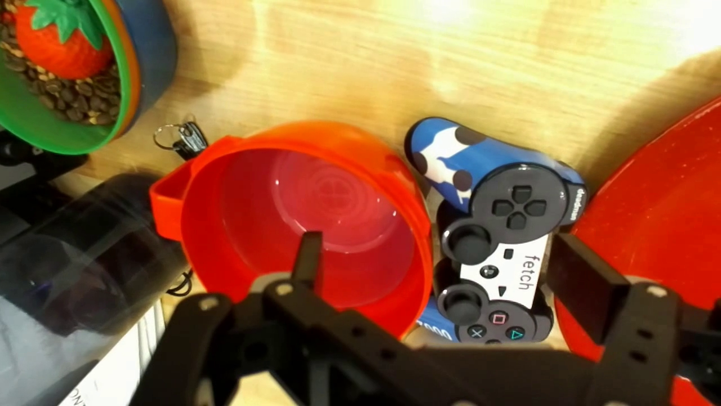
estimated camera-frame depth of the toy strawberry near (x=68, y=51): 207 mm
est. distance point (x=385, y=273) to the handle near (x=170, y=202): 133 mm
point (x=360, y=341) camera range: 87 mm
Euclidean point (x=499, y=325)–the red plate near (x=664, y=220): 107 mm
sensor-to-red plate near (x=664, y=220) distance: 226 mm
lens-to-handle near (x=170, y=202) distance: 230 mm
